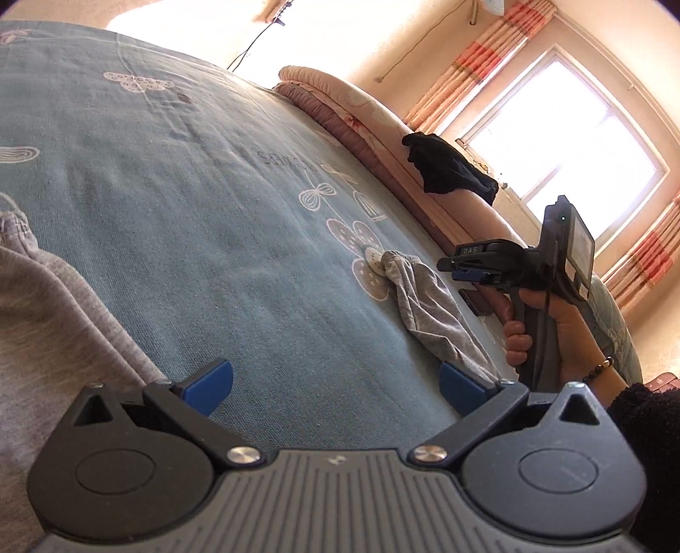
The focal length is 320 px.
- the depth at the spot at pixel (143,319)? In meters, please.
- 0.154 meters.
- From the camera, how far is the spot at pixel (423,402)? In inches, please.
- 11.1 inches.
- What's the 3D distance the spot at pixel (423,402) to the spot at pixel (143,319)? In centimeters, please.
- 24.8 centimeters.
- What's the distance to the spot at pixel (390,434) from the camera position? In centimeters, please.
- 22.3 centimeters.
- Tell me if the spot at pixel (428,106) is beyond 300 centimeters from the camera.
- Nope.
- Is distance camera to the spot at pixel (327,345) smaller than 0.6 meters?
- Yep.
